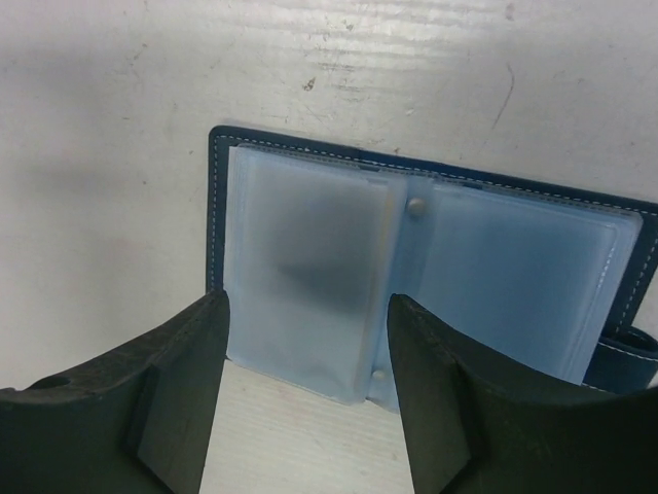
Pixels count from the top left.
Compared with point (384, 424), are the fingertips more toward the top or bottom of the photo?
top

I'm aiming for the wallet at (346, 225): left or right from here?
right

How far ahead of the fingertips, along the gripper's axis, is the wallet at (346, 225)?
2.4 cm

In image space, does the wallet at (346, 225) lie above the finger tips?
yes

